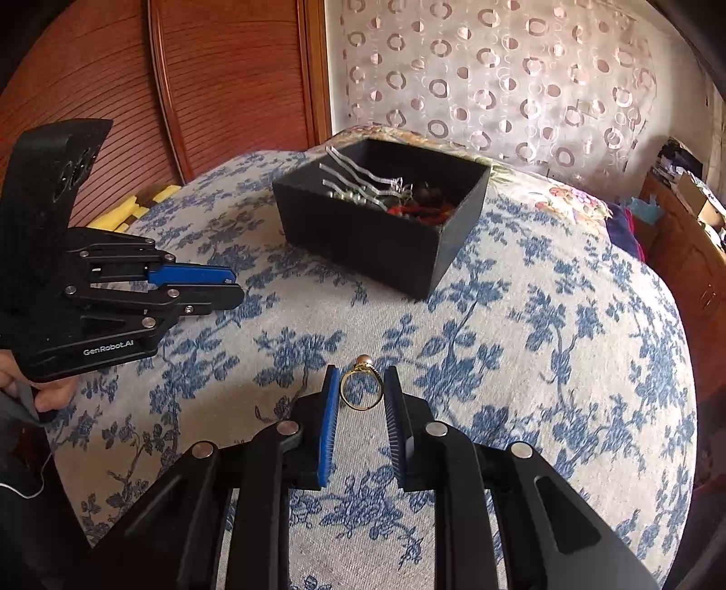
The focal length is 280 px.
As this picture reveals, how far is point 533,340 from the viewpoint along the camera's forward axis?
15.4 cm

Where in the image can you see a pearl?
[364, 362]

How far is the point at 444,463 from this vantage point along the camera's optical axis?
0.206ft

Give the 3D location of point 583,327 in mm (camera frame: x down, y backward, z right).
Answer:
(16, -156, 162)

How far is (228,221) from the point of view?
25.6cm

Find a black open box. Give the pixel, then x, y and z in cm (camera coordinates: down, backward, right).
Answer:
(363, 241), at (-4.0, -17.0, 0.1)

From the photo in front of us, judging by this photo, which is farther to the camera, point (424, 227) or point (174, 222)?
point (174, 222)

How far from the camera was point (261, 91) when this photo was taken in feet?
2.69

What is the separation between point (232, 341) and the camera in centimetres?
16.3

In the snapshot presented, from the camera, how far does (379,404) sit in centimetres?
13.5

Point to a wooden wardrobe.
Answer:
[205,68]

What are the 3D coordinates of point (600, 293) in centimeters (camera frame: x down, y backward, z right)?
(-1.1, -17.7, 20.9)

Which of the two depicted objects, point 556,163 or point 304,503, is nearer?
point 304,503

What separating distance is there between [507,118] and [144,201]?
6.611ft

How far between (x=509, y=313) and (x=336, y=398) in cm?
13.3

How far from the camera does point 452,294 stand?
18.1 cm

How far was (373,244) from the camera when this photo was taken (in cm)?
16.8

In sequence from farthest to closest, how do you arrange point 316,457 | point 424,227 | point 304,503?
point 424,227, point 304,503, point 316,457

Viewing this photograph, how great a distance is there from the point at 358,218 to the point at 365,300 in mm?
53

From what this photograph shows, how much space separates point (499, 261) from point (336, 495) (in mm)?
197
